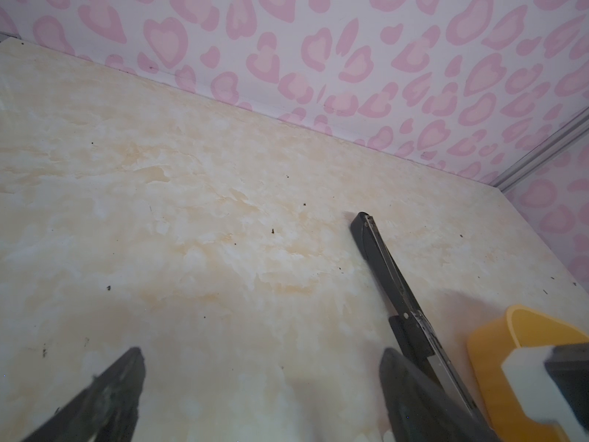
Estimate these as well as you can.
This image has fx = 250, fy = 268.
What distance lies between the yellow tray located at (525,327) and the tips of the gripper? A rough figure will do. Use a full sentence. Measured at the fingertips, my distance to the yellow tray is 41 cm.
